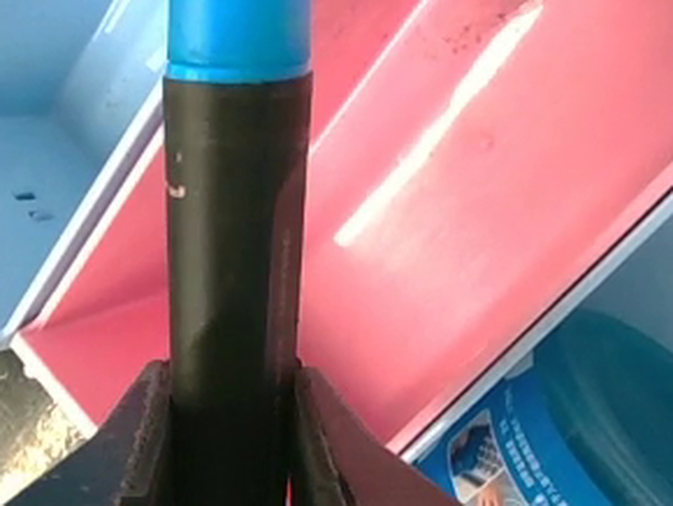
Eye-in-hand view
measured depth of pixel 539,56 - 21 centimetres
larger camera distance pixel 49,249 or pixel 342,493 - pixel 49,249
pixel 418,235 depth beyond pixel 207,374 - 11 centimetres
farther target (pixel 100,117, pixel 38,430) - pixel 38,430
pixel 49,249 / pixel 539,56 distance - 13 centimetres
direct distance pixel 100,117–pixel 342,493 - 19 centimetres
